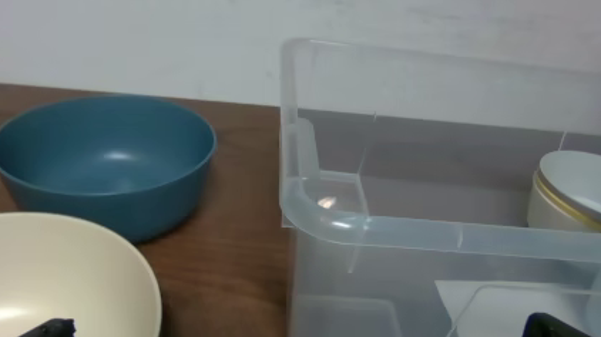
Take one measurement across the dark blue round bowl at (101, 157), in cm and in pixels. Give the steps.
True span ≈ 16.5 cm
Edge pixels: (0, 128), (202, 186)
Apparent span = √((202 − 0)² + (186 − 128)²) = 210 px
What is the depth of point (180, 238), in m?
0.372
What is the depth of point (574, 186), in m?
0.428
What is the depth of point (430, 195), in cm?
46.3
